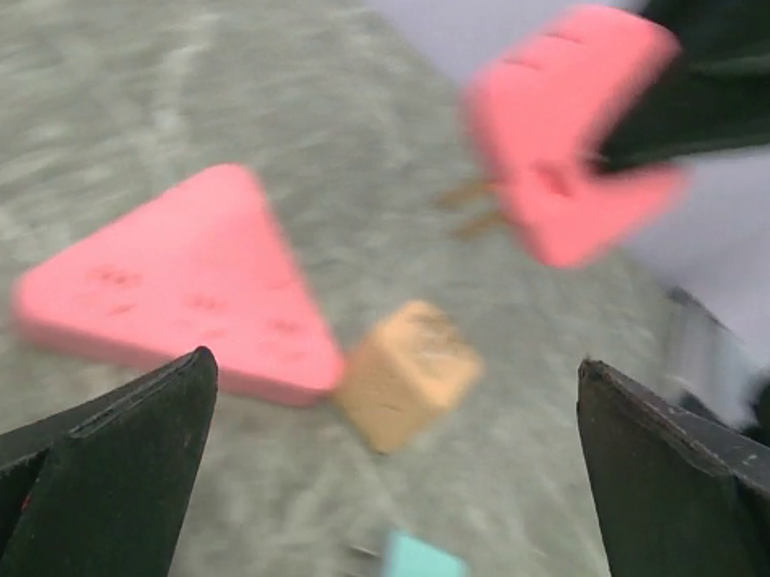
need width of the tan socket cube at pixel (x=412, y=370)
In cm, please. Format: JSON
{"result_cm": 5.4}

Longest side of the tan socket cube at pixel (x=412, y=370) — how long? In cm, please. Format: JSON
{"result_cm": 7.7}

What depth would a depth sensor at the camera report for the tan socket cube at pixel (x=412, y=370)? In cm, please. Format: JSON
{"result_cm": 32.1}

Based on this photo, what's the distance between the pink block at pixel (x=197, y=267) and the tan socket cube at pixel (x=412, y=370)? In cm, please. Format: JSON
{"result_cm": 11.8}

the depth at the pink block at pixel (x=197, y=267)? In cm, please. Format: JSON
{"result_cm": 30.9}

